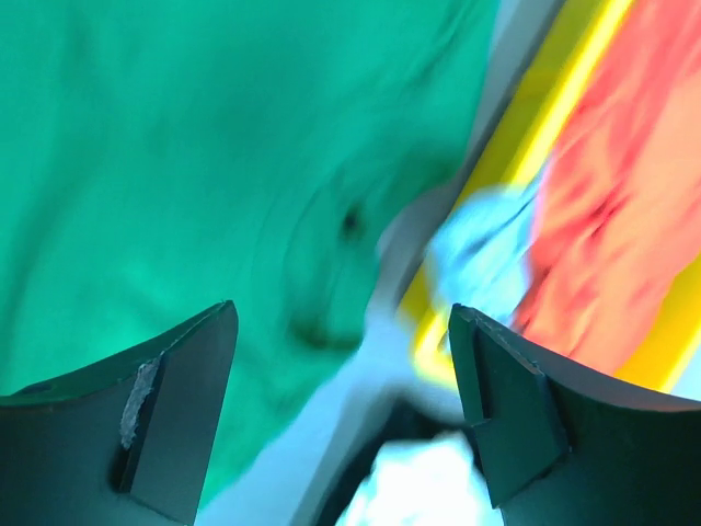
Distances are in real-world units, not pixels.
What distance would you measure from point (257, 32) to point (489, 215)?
0.156m

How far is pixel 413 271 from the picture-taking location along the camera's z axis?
0.984 ft

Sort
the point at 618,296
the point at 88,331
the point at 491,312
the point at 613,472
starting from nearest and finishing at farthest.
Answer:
the point at 613,472
the point at 88,331
the point at 491,312
the point at 618,296

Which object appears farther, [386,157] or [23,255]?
[386,157]

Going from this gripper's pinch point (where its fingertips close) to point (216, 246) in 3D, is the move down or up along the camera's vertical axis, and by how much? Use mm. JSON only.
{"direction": "up", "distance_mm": 27}

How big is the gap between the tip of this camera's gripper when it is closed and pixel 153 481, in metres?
0.077

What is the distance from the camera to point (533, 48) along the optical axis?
286 mm

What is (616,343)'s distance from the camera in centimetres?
30.9

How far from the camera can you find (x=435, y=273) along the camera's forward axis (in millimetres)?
233

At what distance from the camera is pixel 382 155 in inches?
10.44

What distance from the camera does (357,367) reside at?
30.5 centimetres

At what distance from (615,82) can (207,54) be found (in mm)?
220

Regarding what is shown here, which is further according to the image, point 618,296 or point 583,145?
point 618,296

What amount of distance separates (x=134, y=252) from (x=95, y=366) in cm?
15.9

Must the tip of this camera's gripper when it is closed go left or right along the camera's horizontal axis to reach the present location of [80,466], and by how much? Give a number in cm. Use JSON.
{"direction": "left", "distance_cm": 3.9}

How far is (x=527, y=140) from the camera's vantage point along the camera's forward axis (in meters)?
0.236

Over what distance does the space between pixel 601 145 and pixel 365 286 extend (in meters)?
0.163

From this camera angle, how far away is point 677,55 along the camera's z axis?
0.788 feet

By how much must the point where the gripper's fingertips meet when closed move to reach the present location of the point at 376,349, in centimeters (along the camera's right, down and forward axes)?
(2.0, 4.4, 15.7)

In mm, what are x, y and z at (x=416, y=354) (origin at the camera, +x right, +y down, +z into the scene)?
(37, 52, 243)

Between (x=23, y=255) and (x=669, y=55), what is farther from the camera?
(x=669, y=55)

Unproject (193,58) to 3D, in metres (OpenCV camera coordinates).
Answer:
(-0.081, -0.104, 0.218)

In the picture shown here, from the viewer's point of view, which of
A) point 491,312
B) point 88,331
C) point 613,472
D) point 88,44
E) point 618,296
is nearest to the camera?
point 613,472

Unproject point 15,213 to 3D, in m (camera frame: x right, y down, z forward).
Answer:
(-0.164, -0.024, 0.206)

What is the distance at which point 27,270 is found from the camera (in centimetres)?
21.4

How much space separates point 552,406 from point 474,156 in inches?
9.41

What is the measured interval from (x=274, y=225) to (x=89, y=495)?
19.3 centimetres
